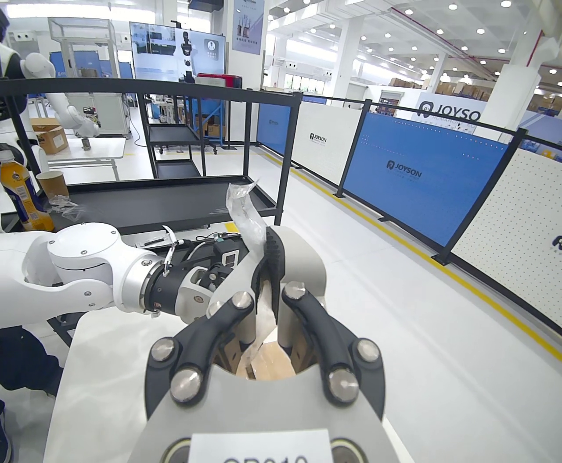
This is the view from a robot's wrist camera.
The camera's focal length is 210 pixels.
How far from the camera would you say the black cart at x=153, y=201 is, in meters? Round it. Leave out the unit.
0.70
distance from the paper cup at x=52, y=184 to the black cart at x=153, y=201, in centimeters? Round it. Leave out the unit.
27
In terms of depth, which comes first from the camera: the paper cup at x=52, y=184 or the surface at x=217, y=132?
paper cup at x=52, y=184
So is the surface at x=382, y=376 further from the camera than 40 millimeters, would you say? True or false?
True.
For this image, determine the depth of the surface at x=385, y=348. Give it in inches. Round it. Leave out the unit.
45
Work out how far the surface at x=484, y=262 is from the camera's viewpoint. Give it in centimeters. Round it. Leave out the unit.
162
